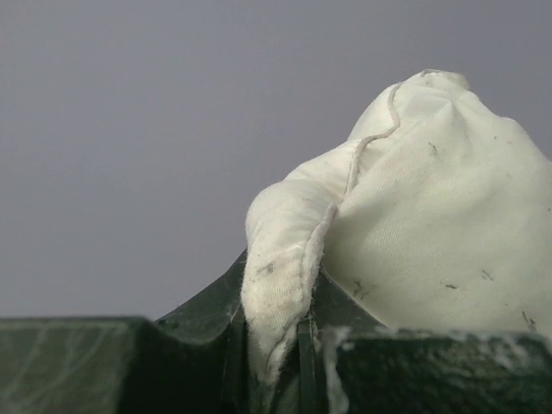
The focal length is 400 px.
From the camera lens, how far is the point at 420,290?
0.488 feet

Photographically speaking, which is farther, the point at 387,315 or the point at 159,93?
the point at 159,93

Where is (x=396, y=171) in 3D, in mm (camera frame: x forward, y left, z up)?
(156, -48, 14)

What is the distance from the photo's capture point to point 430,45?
2.014 ft

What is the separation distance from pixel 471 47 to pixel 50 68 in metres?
0.62

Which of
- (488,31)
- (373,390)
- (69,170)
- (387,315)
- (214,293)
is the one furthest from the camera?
(488,31)

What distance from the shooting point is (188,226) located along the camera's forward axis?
0.53m

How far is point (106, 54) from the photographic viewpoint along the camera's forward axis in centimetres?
45.1

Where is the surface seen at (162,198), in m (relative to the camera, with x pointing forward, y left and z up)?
(0.511, 0.143, 0.010)

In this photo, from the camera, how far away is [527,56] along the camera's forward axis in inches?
27.60

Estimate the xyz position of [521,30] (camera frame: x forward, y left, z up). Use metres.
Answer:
(0.680, -0.439, 0.317)

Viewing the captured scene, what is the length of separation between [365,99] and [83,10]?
378 mm

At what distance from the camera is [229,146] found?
530 mm

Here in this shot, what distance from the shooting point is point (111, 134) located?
47.2 centimetres

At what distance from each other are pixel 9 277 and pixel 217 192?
0.25 m

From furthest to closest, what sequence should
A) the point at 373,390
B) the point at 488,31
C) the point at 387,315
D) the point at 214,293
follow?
the point at 488,31, the point at 387,315, the point at 214,293, the point at 373,390

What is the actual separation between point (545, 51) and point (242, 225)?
0.66 m

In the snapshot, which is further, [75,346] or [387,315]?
[387,315]

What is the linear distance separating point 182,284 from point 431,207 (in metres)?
0.44

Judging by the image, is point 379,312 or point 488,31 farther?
point 488,31

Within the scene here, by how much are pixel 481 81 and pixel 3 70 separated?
0.69 metres

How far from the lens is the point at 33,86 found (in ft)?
1.42

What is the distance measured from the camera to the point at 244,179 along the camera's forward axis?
0.55 metres
